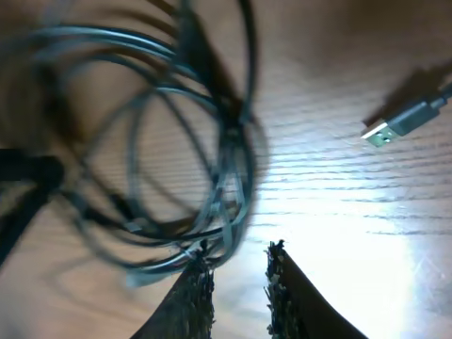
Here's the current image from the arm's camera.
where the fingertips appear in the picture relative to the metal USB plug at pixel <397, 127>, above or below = below
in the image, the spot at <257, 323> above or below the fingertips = below
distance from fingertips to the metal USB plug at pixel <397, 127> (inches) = 4
